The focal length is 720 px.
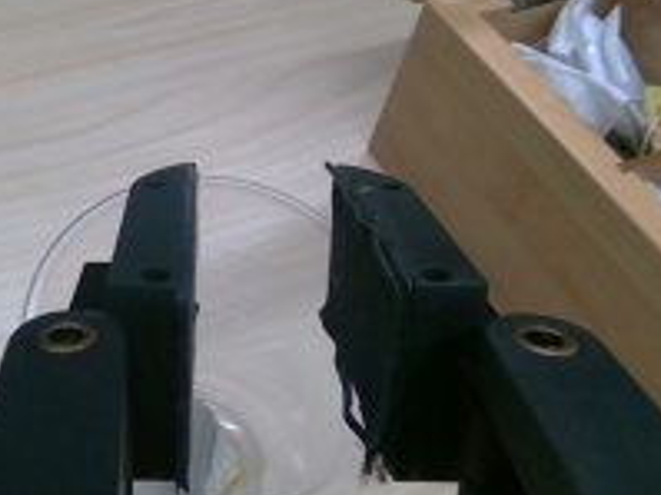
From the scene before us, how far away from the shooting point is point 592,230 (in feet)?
0.69

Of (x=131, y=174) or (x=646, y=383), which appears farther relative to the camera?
(x=131, y=174)

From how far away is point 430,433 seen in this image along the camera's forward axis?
3.37 inches

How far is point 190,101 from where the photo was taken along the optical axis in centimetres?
29.0

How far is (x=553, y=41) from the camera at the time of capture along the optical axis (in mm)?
243

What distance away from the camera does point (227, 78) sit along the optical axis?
30.2 centimetres

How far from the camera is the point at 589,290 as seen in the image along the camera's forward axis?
220 millimetres

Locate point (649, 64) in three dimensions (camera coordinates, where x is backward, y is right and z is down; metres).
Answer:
(-0.268, 0.109, -0.064)

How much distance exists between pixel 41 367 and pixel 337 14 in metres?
0.31

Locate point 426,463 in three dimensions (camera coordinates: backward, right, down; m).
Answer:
(-0.087, 0.010, 0.024)

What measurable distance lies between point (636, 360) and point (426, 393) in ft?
0.49

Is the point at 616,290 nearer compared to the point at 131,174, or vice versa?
the point at 616,290

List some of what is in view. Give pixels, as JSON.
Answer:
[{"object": "clear cup", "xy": [200, 343]}]

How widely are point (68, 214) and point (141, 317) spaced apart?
7.36 inches

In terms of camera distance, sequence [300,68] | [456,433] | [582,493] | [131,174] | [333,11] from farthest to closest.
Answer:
[333,11], [300,68], [131,174], [456,433], [582,493]

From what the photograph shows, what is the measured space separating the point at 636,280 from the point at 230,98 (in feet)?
0.55

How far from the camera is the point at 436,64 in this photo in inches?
9.57

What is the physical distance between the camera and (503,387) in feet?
0.24
